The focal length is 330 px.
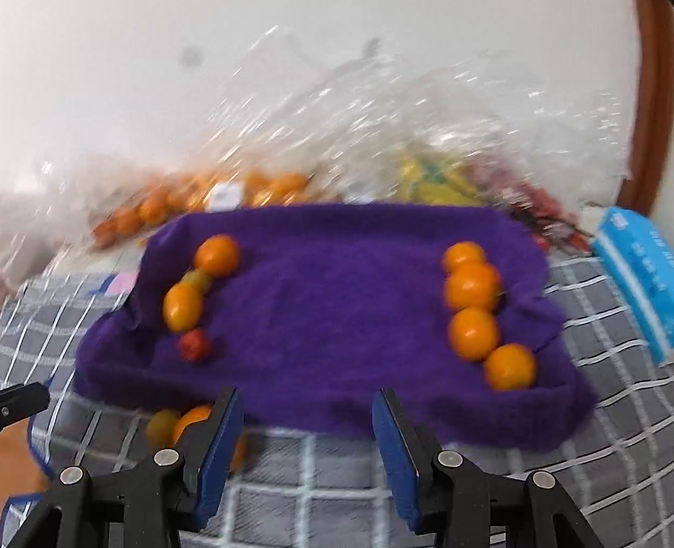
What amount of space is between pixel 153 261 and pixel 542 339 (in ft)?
1.049

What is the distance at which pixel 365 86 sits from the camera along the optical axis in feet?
1.115

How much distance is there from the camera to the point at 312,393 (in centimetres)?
16.6

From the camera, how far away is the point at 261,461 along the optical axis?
0.168 m

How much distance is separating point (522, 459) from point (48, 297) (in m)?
0.495

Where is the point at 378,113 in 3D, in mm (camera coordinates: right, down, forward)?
(49, -180, 337)

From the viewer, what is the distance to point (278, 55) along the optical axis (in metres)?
0.286

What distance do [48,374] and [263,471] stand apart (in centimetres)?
23.7

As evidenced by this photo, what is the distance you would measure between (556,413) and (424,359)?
9.8cm

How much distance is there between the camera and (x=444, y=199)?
1.077 feet

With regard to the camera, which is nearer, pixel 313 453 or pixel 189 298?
pixel 313 453

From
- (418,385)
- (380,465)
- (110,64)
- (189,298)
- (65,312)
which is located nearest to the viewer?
(380,465)

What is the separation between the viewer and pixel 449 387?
19.5 centimetres

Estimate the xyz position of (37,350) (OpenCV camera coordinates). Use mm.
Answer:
(-315, 70, 234)

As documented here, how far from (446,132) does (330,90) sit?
142 mm

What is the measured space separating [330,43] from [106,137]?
0.364 meters

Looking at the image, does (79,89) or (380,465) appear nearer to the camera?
(380,465)

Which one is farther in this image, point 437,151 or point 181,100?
point 181,100

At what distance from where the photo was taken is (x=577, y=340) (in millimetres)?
217

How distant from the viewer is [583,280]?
25.6 centimetres

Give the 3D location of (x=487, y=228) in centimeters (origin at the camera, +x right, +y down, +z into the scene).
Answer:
(14.3, -4.5, 28.9)

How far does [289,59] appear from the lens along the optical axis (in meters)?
0.293

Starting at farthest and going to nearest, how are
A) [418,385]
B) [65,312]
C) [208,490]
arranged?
[65,312], [418,385], [208,490]
